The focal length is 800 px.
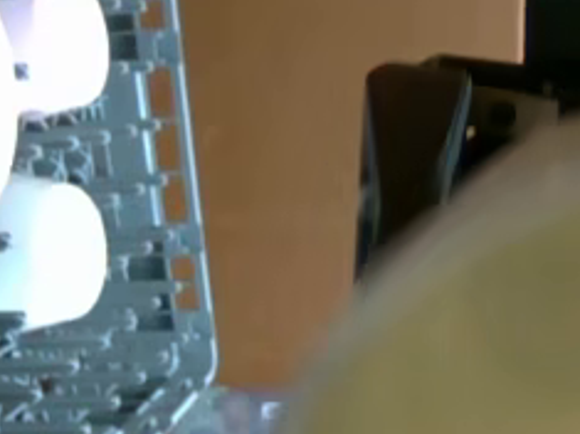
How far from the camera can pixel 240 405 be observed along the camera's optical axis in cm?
105.5

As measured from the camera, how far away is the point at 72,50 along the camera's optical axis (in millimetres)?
623

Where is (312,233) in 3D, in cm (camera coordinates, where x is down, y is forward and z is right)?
(1.9, 93.5, 2.9)

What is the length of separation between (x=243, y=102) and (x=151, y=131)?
17.0 cm

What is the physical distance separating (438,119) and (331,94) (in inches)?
29.65

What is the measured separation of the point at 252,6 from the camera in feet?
2.96

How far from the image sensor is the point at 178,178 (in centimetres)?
80.6

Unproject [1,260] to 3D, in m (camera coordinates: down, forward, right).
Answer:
(0.030, 0.566, -0.189)

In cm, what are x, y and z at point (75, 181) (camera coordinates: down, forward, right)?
(-3.0, 75.0, -18.5)

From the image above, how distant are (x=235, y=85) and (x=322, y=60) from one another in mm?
101

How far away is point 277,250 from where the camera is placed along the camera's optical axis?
37.38 inches

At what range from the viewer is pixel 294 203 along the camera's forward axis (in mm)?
932

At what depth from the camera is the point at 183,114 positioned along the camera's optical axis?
0.78 metres

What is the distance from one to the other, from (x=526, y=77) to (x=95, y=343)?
1.884ft

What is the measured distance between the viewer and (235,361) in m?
0.99

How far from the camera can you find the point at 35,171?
71.2cm

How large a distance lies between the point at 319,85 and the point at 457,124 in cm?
75.0
